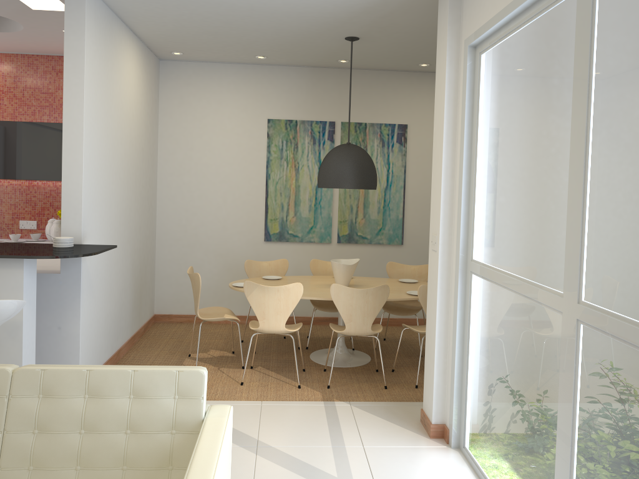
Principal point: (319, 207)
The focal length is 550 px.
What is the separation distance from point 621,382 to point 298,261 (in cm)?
506

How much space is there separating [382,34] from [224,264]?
3.31 meters

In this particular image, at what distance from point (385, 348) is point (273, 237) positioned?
1.92 m

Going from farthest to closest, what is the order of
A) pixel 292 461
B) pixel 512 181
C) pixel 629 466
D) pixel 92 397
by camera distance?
pixel 292 461, pixel 512 181, pixel 92 397, pixel 629 466

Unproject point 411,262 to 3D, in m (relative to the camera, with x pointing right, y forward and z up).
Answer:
(1.16, 6.95, -0.70)

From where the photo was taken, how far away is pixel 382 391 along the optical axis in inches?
185

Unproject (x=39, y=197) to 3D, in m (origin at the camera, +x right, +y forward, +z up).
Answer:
(-3.36, 6.63, 0.11)

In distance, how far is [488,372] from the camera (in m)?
3.24

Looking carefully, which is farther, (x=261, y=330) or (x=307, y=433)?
(x=261, y=330)

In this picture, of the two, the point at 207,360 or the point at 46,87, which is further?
the point at 46,87

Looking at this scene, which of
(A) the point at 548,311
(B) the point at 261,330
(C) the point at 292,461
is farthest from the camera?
(B) the point at 261,330

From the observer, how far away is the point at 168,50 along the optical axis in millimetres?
6193

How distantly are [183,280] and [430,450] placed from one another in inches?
158

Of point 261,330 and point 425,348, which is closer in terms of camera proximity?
point 425,348

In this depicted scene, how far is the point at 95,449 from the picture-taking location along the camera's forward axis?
2202 mm

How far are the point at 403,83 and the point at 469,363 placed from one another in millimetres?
4165

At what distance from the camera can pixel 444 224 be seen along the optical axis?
3.77 metres

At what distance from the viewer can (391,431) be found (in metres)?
3.90

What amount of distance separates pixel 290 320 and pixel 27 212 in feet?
11.2

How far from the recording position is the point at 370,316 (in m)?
4.73

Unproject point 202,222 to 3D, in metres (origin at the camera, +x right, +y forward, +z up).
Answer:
(-1.43, 6.76, -0.19)

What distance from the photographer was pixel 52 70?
6.59 meters

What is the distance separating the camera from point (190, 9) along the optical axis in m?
4.73
